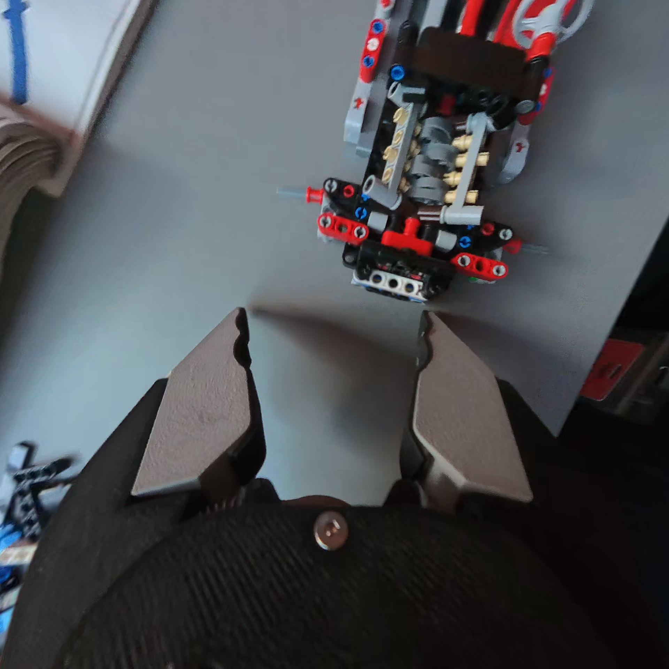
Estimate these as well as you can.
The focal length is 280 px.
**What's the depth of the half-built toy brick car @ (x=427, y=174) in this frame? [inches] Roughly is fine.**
5 inches

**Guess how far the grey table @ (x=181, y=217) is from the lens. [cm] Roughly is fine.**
15 centimetres

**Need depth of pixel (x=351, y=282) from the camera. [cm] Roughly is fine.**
15 centimetres

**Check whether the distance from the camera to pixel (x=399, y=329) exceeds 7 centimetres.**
yes

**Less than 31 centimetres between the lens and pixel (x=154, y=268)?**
yes

